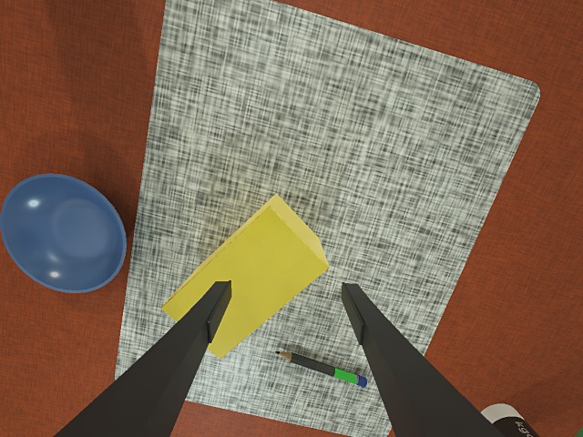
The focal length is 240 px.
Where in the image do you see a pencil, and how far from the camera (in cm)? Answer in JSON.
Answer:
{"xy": [324, 368], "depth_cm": 26.8}

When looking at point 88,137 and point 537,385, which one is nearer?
point 88,137

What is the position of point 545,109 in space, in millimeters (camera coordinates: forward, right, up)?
(219, 230, 99)

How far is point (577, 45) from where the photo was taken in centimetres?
20.8

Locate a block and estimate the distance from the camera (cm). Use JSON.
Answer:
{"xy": [254, 272], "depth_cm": 17.2}

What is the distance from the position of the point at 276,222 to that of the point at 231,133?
11.0cm

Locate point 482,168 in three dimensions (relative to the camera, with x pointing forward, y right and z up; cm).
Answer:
(23.0, 18.1, 4.7)

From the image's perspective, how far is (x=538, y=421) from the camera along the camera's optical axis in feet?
0.965

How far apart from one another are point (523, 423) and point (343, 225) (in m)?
0.300

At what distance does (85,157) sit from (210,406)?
0.306m

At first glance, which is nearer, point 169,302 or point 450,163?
point 169,302

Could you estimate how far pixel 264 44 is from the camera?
8.19 inches

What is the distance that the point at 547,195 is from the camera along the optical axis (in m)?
0.236

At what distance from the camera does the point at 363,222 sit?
0.241 metres

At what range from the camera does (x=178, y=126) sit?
0.222 meters

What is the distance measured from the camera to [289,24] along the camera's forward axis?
0.672 feet

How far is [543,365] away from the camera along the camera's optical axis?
0.277 meters

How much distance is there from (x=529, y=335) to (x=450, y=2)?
34.4cm

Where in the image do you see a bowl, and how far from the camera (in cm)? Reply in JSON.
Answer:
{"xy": [63, 233], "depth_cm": 24.0}

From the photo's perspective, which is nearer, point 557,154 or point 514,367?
point 557,154
